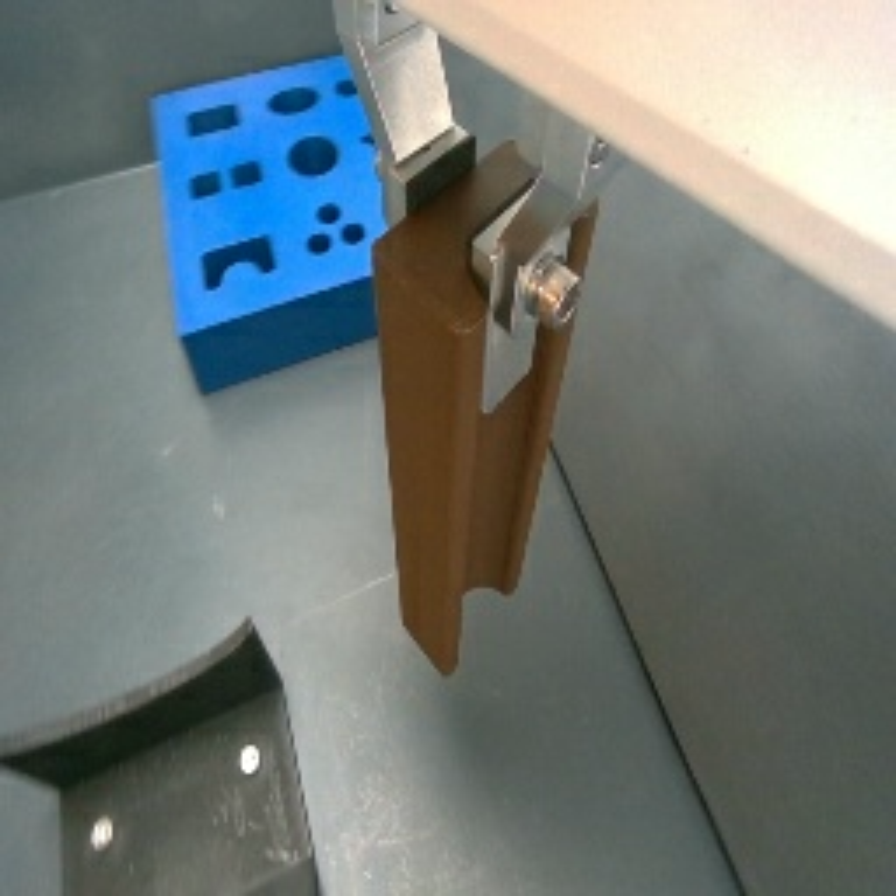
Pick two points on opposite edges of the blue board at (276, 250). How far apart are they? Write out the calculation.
True size ≈ 22.7 cm
Edges: (248, 78), (295, 358)
Apparent size = √((295 - 248)² + (358 - 78)²) = 284 px
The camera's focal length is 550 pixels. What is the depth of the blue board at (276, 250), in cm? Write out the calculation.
Distance = focal length · true size / apparent size = 550 · 22.7 / 284 = 44.0 cm
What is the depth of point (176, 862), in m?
0.28
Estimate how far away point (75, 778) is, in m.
0.28
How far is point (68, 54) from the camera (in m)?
0.46
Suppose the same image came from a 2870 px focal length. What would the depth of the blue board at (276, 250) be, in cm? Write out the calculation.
Distance = focal length · true size / apparent size = 2870 · 22.7 / 284 = 229.4 cm
